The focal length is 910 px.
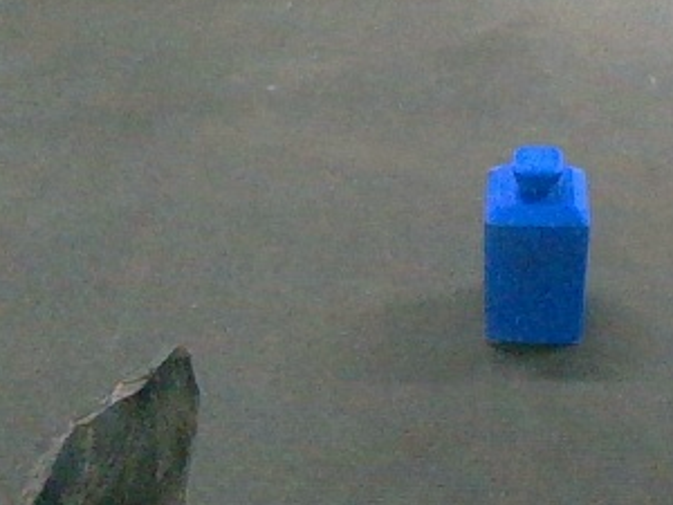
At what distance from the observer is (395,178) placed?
0.565 m

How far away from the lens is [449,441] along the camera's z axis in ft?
1.282

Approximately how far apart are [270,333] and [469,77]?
309 mm

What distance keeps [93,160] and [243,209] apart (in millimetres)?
129

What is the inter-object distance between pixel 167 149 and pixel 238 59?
0.488 ft

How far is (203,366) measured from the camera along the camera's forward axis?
44.6 cm

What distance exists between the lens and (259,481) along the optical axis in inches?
15.23

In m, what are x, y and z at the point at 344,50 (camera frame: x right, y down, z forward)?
(0.007, -0.165, 0.739)

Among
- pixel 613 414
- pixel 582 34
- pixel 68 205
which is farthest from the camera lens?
pixel 582 34

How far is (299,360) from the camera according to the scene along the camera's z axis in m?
0.440

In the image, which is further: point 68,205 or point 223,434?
point 68,205

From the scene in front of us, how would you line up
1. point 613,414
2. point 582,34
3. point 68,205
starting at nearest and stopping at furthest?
point 613,414 < point 68,205 < point 582,34

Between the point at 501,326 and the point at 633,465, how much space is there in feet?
0.295

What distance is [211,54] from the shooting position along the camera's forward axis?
75.5 cm

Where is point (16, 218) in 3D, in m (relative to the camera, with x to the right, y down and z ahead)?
(-0.185, -0.021, 0.571)

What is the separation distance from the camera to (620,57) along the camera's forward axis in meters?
0.693

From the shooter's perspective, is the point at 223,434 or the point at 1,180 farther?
the point at 1,180

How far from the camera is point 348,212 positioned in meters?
0.538

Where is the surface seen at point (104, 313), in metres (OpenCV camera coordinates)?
(-0.115, 0.030, 0.487)

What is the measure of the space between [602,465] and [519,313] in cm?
8.1

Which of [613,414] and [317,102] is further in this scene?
[317,102]

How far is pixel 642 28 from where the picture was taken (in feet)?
2.432

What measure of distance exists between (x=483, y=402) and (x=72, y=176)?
328 mm
